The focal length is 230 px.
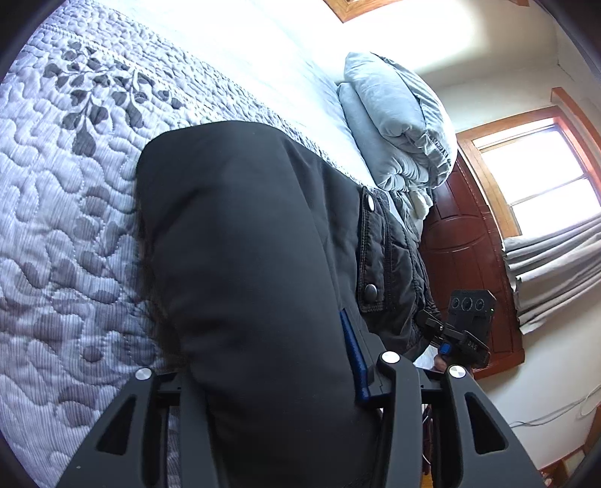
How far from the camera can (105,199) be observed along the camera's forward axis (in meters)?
0.12

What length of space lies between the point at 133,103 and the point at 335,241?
0.24 meters

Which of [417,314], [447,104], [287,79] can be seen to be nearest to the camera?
[417,314]

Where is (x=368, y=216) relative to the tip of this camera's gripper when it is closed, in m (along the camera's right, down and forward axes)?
(0.064, -0.071, 0.075)

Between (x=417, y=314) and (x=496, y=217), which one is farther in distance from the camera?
(x=496, y=217)

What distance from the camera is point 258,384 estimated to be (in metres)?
0.07

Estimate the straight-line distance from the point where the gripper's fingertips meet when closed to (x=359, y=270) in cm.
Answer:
7.1

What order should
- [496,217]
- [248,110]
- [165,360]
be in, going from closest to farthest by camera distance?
[165,360], [248,110], [496,217]

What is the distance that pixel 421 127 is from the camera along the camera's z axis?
29.02 inches

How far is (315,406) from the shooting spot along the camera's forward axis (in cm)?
7.2

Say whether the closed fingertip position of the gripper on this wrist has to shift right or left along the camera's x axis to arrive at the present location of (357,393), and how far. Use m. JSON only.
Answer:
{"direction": "right", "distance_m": 0.023}

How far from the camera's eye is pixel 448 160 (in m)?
0.88

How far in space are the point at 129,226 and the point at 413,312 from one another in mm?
284

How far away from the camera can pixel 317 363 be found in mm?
78

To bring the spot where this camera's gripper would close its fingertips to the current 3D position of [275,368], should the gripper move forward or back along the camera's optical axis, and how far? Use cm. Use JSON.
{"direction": "back", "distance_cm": 5.7}

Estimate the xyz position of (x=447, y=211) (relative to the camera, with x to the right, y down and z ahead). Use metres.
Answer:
(0.970, -0.294, 1.274)

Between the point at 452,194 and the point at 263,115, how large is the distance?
1.44 meters

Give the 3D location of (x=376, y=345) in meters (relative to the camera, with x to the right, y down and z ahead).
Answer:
(0.034, 0.040, 0.093)

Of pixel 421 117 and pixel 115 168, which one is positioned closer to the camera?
pixel 115 168

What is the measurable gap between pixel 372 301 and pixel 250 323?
131mm

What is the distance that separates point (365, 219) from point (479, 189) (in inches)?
63.81

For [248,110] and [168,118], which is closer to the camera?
[168,118]

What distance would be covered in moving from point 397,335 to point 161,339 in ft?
0.69

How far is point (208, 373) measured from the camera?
70 millimetres

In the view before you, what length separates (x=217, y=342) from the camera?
0.07 metres

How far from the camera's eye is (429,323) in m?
0.25

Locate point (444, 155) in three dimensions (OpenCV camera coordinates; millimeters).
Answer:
(668, -464, 843)
